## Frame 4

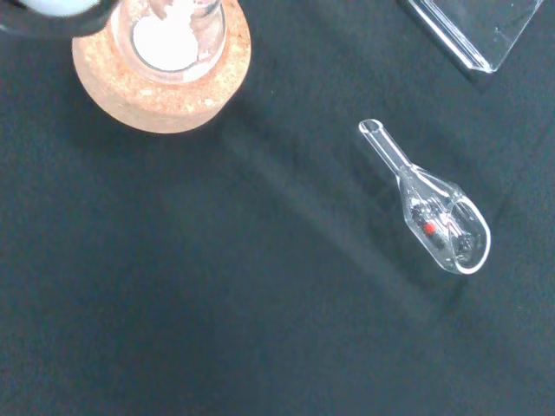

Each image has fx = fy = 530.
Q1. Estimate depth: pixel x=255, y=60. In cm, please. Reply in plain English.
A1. Measured from the camera, pixel x=255, y=60 is 28.8 cm away.

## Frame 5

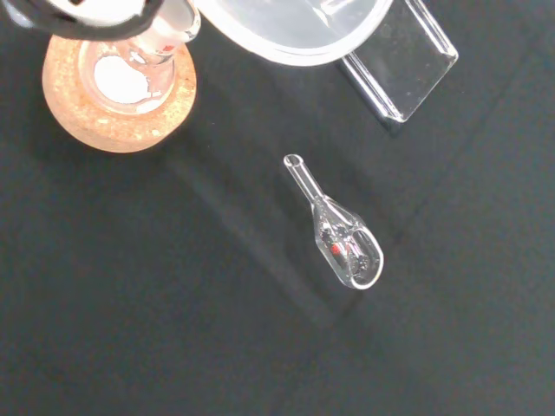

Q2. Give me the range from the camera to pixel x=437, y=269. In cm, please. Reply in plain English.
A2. Along the camera's viewing axis, pixel x=437, y=269 is 42.0 cm out.

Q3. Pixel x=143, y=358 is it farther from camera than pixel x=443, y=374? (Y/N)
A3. N

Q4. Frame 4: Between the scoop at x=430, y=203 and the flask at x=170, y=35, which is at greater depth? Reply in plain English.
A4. Of the scoop at x=430, y=203 and the flask at x=170, y=35, the one sitting further away is the scoop.

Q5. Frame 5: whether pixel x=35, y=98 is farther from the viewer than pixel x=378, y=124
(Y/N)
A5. N

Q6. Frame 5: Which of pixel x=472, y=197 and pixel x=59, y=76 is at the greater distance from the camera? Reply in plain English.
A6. Out of pixel x=472, y=197 and pixel x=59, y=76, the one further from the camera is pixel x=472, y=197.

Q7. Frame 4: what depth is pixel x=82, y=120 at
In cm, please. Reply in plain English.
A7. The estimated depth of pixel x=82, y=120 from the camera is 24.6 cm.

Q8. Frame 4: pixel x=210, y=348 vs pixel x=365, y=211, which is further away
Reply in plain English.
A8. Given pixel x=210, y=348 and pixel x=365, y=211, the farther one from the lens is pixel x=365, y=211.

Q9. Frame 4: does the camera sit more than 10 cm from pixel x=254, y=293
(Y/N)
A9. Y

